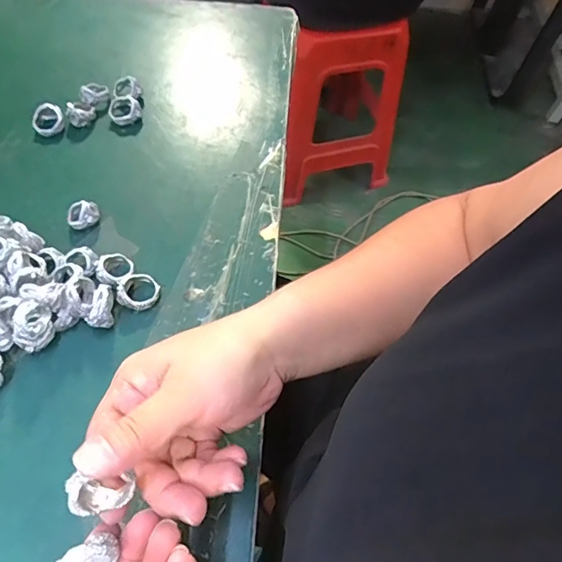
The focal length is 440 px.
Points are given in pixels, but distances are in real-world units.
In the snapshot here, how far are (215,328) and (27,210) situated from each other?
9.54 inches

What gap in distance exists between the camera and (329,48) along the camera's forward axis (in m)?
0.997

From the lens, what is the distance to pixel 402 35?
1025 millimetres

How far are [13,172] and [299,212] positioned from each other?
946 mm

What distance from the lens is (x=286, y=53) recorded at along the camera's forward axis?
500 millimetres

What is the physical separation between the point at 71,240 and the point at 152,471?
0.720 ft

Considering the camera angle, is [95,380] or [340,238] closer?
[95,380]

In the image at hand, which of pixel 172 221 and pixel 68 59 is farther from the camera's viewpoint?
pixel 68 59

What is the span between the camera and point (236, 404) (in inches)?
8.68

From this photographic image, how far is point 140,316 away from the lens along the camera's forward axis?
1.090ft

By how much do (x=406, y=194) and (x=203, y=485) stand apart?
127.1 centimetres

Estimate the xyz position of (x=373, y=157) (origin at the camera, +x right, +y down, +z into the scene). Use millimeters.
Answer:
(274, -365, 1312)

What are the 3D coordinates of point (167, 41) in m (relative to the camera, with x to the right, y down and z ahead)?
(-0.129, -0.272, 0.503)

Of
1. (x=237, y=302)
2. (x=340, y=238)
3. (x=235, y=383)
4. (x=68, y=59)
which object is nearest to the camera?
(x=235, y=383)

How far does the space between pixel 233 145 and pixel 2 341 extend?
0.255 metres

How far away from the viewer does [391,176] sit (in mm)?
1554

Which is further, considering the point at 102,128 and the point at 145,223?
the point at 102,128

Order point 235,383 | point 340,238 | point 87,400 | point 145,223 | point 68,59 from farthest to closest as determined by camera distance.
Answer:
point 340,238 > point 68,59 > point 145,223 > point 87,400 > point 235,383

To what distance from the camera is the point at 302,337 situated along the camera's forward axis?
0.252 metres

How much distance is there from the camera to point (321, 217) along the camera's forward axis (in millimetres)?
1305

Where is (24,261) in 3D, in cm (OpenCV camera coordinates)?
(-18.7, -1.4, 32.4)

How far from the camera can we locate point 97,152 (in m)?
0.413

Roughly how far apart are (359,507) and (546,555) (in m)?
0.073
